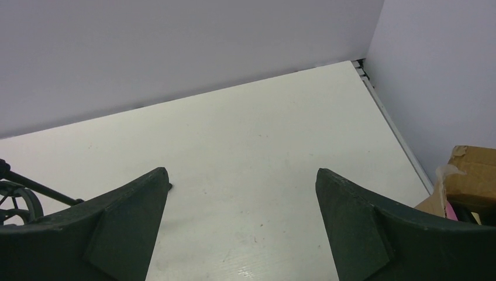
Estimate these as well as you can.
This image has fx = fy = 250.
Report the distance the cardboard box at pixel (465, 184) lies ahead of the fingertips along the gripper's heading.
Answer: 7.9 cm.
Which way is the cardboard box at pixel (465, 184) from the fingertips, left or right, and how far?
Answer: Right: 28.1 cm.
